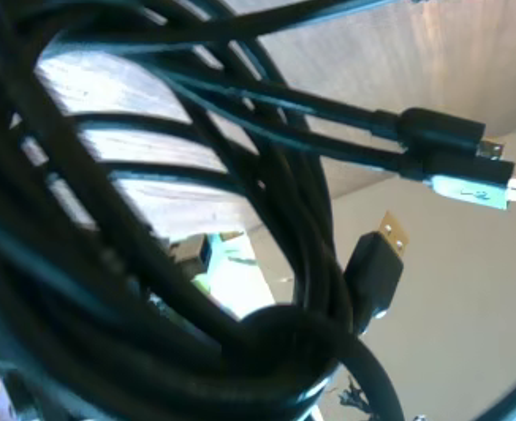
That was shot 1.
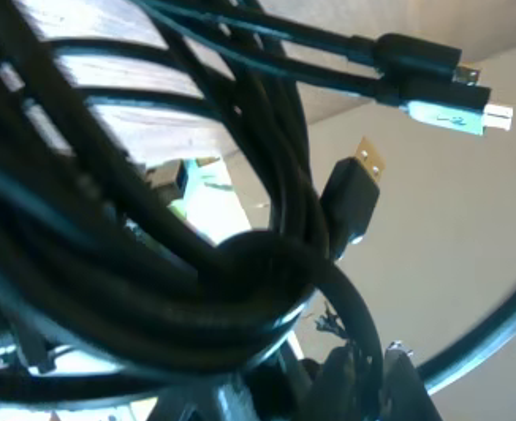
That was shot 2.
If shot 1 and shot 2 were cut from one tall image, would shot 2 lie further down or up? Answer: down
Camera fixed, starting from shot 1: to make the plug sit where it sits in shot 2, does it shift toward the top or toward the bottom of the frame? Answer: toward the top
